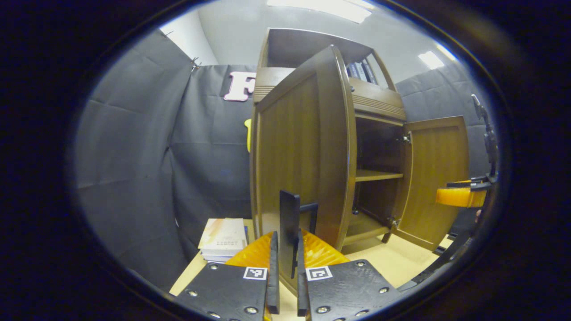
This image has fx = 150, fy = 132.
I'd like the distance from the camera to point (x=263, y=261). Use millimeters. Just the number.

77

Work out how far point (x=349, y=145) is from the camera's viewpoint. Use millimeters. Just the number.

121

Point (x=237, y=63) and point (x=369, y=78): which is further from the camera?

point (x=237, y=63)

